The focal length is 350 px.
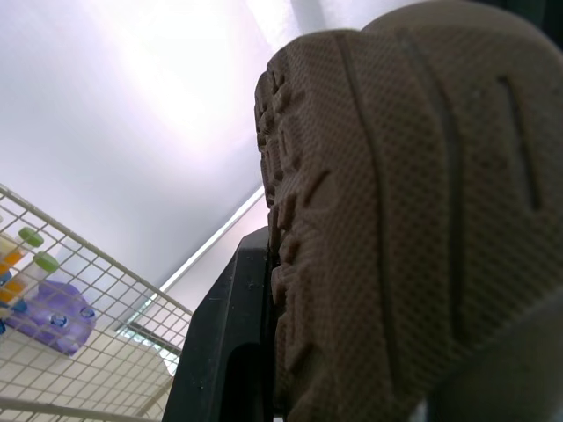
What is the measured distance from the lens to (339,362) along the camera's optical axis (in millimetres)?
63

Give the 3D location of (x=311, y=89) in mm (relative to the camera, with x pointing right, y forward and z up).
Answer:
(6, 72, 25)

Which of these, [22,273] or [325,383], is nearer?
[325,383]

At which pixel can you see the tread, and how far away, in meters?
(396, 220), 0.060 meters

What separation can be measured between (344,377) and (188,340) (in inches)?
1.25

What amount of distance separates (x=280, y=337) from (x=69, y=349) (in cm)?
62.8

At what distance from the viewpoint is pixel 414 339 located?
0.057 m

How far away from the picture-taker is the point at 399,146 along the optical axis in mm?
63

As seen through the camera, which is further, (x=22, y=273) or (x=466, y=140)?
(x=22, y=273)

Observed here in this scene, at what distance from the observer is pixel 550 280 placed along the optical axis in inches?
2.11

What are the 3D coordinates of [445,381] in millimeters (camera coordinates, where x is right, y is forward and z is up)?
(27, 56, -29)

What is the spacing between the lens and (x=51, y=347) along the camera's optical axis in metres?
0.536

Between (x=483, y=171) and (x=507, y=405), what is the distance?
0.039 meters

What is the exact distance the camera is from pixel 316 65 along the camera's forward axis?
0.072 metres

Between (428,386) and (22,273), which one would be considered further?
(22,273)

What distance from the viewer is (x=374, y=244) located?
0.062m

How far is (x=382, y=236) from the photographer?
61 millimetres
